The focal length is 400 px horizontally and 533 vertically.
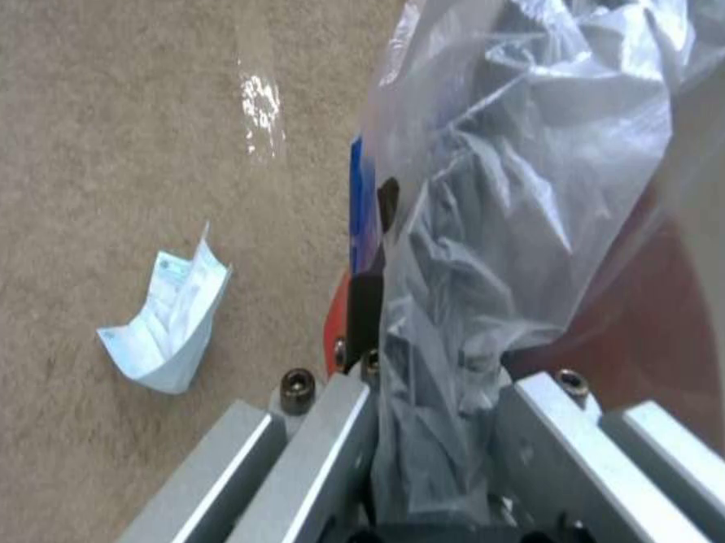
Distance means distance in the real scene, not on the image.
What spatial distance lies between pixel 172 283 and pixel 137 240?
0.163 ft

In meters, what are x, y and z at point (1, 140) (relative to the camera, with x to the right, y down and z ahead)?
(-0.337, -0.092, 0.371)

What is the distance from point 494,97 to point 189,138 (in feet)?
1.336

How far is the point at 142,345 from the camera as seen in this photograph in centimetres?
34.3

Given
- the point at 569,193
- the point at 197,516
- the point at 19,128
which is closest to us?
the point at 197,516

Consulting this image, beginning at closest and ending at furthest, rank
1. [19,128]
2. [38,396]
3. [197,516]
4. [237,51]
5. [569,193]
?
[197,516] → [569,193] → [38,396] → [19,128] → [237,51]

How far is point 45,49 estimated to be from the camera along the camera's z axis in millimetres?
405

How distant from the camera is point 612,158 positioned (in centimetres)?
8.4

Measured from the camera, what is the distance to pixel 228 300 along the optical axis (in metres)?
0.385

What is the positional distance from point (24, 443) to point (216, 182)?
229 mm

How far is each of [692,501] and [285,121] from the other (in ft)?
1.462

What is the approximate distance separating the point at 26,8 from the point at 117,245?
0.225 m

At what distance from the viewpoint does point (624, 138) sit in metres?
0.084

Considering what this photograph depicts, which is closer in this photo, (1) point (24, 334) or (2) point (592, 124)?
(2) point (592, 124)

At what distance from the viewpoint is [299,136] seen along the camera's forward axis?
45.6 cm

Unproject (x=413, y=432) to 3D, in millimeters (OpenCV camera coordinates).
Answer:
(11, 26, 86)

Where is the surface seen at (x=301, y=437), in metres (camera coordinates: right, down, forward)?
(-0.012, 0.024, 0.077)

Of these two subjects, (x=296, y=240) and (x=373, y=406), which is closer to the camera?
(x=373, y=406)

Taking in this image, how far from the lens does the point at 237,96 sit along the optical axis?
449 millimetres

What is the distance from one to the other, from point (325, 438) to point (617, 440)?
2.31 inches

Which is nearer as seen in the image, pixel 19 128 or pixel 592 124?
pixel 592 124

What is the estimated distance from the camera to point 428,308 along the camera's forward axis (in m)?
0.084

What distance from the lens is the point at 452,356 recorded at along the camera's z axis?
0.087m
